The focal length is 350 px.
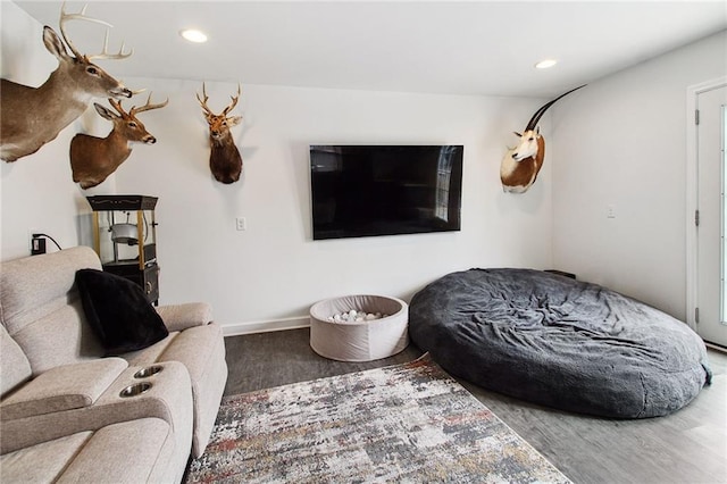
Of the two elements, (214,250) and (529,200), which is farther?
(529,200)

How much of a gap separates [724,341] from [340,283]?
10.4ft

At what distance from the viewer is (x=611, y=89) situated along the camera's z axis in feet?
11.0

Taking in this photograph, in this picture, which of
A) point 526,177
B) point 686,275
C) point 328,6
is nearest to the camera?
point 328,6

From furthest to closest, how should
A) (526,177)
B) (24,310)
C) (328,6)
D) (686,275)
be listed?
(526,177) > (686,275) > (328,6) > (24,310)

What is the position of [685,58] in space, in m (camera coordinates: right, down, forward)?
(2.59, -1.47, 2.77)

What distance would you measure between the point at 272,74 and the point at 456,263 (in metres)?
2.66

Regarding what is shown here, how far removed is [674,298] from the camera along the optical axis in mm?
2979

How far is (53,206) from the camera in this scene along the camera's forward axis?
7.34ft

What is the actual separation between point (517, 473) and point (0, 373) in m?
2.14

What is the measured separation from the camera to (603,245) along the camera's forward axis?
3578 mm

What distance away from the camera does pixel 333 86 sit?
3.36 meters

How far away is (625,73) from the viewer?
3.23 meters

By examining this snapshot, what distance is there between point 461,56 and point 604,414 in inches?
104

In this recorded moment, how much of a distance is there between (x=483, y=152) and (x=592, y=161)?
110 cm

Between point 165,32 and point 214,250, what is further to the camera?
point 214,250

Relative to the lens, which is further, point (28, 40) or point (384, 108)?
point (384, 108)

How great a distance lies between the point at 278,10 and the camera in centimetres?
205

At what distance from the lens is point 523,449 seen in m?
1.69

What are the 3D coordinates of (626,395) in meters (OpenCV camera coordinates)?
(1.44, 0.84, 1.89)

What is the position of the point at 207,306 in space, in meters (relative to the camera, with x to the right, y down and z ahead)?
(-1.10, 0.45, 2.44)

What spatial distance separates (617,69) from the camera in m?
3.23

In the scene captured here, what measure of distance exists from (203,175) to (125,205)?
2.62 ft
